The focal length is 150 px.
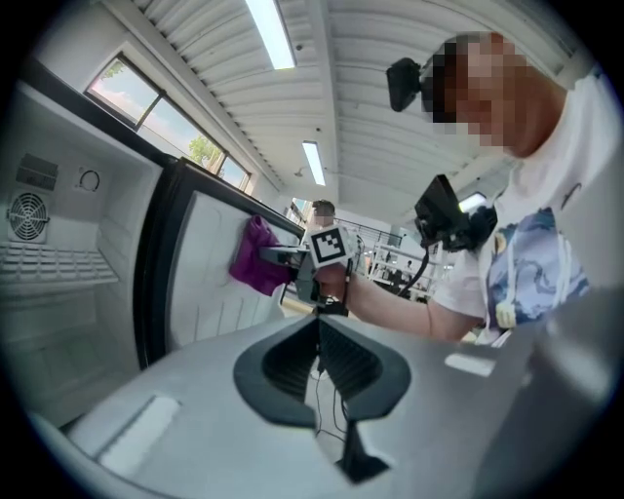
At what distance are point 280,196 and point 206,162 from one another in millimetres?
2226

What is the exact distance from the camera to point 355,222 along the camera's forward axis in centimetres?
405.3

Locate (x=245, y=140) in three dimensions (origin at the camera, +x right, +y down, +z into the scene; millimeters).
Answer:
(-1277, -1942, 2248)

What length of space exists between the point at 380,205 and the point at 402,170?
147.7 centimetres

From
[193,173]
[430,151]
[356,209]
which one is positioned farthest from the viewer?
[356,209]

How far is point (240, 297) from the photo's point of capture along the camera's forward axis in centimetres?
31.2

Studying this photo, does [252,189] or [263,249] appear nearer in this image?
[263,249]

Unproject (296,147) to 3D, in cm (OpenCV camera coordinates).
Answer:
(-29.6, -169.1, 226.4)

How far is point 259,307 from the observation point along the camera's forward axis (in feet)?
1.248

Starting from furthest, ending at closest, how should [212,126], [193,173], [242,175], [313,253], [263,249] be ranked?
[242,175]
[212,126]
[263,249]
[313,253]
[193,173]

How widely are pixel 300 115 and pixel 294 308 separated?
2.217m

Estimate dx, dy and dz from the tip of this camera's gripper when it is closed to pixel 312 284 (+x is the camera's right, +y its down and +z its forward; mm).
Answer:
(-11, 19, 154)

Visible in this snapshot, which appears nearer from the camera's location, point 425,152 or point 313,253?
point 313,253

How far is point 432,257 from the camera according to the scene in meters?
3.425

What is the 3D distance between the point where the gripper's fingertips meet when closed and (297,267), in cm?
17.1

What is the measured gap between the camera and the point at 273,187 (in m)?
3.712

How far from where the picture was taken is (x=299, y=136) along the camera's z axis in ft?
6.478

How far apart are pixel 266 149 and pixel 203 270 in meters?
3.088

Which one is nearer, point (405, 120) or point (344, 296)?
point (344, 296)

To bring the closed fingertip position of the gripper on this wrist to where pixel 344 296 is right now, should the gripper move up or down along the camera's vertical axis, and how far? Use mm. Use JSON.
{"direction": "down", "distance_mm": 46}

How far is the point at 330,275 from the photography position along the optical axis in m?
0.269

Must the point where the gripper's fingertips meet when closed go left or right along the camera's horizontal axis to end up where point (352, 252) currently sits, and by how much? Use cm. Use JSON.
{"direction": "right", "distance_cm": 6.1}

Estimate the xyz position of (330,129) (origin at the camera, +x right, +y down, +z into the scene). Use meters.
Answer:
(0.190, -1.372, 1.466)

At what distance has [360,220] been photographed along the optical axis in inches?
159.52

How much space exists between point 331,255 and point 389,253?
3.948m

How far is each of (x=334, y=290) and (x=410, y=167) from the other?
96.03 inches

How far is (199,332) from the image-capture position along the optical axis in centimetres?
21.9
